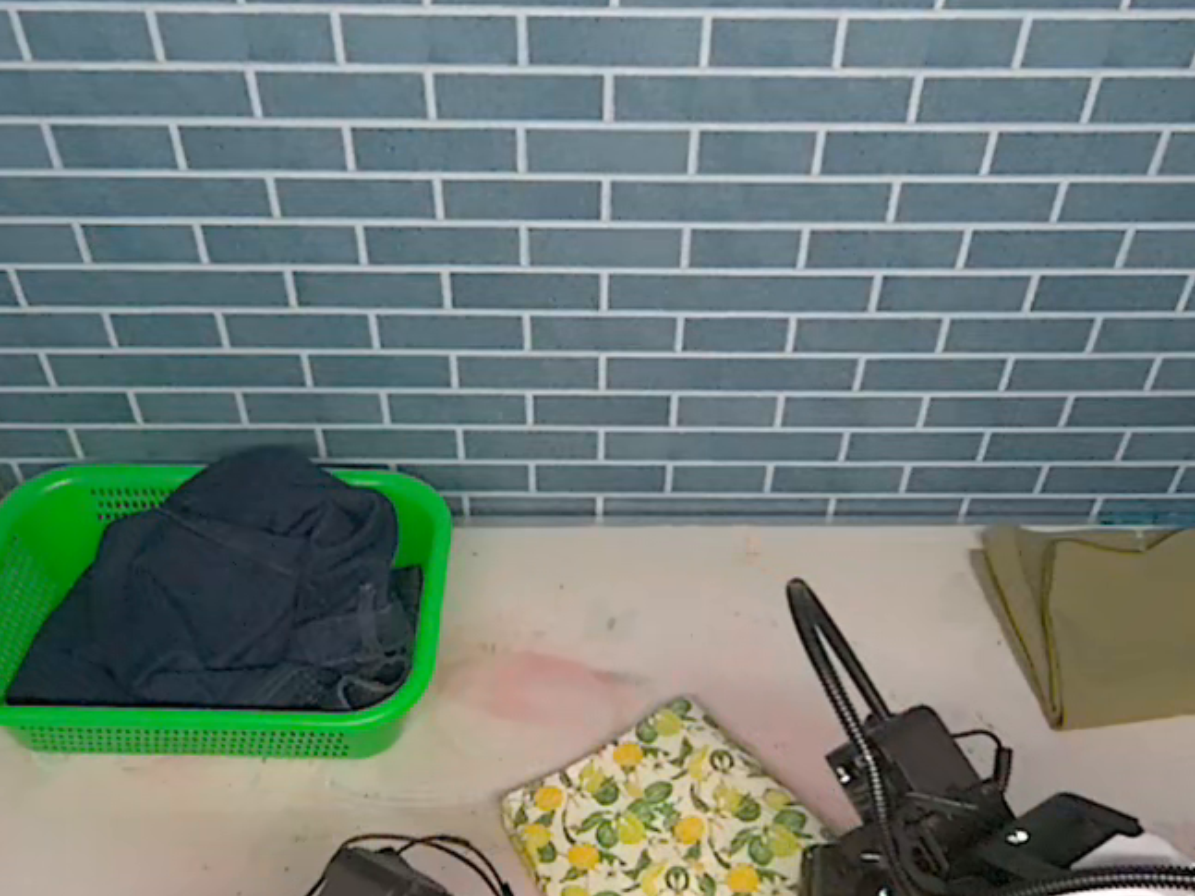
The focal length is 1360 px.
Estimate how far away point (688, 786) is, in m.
1.027
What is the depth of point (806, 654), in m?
0.715
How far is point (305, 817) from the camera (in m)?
1.049
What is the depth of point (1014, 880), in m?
0.629
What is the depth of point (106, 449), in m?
1.215
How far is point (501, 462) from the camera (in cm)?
123.1
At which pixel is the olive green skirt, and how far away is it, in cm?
(1166, 621), 115.4 cm
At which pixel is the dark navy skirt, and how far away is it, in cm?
(270, 581), 110.9 cm
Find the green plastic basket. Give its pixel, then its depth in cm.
(26, 531), 113.0 cm
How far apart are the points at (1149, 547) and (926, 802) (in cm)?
63.7
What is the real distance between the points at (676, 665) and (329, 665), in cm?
28.8
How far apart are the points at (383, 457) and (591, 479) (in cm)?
19.0
